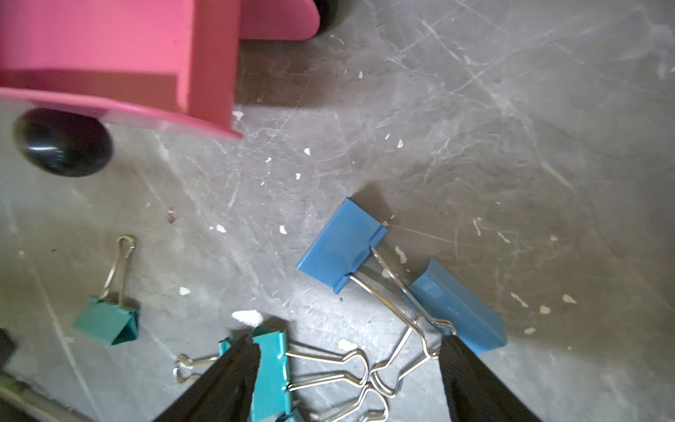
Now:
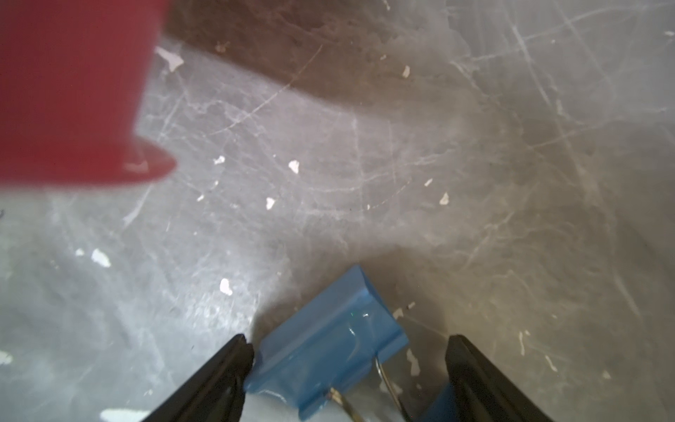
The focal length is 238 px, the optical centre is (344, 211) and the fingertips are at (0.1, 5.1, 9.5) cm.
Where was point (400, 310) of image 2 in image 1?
[385, 222]
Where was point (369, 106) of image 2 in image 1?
[343, 102]
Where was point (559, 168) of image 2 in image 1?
[477, 99]
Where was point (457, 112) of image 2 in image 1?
[397, 87]
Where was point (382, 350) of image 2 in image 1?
[372, 240]
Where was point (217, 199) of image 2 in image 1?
[271, 181]
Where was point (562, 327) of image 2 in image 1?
[507, 209]
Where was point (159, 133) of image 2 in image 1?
[238, 154]
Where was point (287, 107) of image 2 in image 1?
[298, 119]
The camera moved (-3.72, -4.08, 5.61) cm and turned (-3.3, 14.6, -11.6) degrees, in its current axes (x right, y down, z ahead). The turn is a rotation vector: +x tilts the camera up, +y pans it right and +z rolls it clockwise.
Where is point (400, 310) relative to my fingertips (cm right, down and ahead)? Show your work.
Match in image 1: (385, 222)
Lens distortion: small
Without the rotation = (385, 222) rotated by (3.3, -14.6, 11.6) degrees = (323, 210)
Shift in y = 210 − 310 = -100 px
Pixels from centre = 210 − 211 = -1 px
Depth = (focal length × move down − pixels from centre × move ahead) ÷ shift = (238 × (-4.08) − (-1) × 5.61) ÷ (-100) = (-971.04 − (-5.61)) ÷ (-100) = -965.43 ÷ (-100) = 9.7 cm
Right of the camera ≈ 2.3 cm
Down from the camera ≈ 3.7 cm
From the fingertips = (right, down, depth) − fingertips = (2.3, 3.7, 9.7) − (0.1, 5.1, 9.5) = (2.2, -1.4, 0.2) cm
Between the fingers? maybe
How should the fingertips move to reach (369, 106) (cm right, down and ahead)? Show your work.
Match in image 1: (343, 102)
Lens distortion: small
Without the rotation = (343, 102) rotated by (3.3, -14.6, 11.6) degrees = (305, 78)
Shift in x = 305 − 369 = -64 px
Pixels from centre = 305 − 344 = -39 px
Depth = (focal length × move right − pixels from centre × move ahead) ÷ shift = (238 × (-3.72) − (-39) × 5.61) ÷ (-64) = (-885.36 − (-218.79)) ÷ (-64) = -666.57 ÷ (-64) = 10.4 cm
Right of the camera ≈ 1.1 cm
Down from the camera ≈ -4.3 cm
From the fingertips = (right, down, depth) − fingertips = (1.1, -4.3, 10.4) − (0.1, 5.1, 9.5) = (1.0, -9.4, 0.9) cm
Between the fingers? no
